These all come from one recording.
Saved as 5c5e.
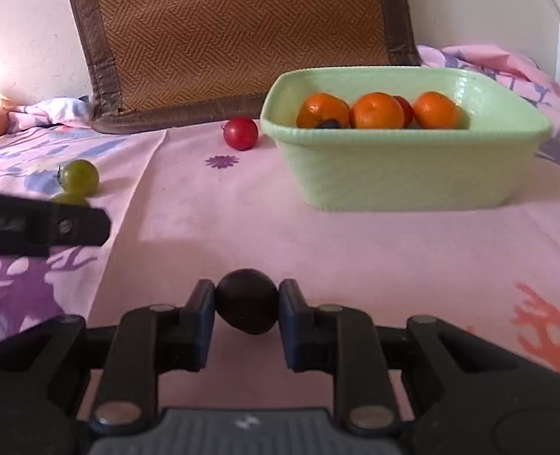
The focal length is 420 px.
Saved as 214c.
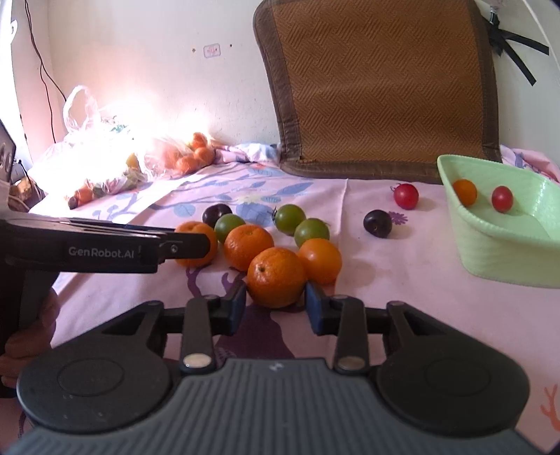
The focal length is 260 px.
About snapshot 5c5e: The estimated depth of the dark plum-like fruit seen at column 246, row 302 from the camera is 13.2 cm.
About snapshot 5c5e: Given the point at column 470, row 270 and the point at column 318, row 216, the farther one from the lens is the point at column 318, row 216.
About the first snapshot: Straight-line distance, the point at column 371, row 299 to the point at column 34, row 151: 35.9 cm.
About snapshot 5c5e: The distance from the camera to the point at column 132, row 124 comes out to 40.6 cm.
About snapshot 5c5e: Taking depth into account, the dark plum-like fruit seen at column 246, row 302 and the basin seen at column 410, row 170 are 12.4 cm apart.
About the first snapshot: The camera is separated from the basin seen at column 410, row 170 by 21.4 cm.
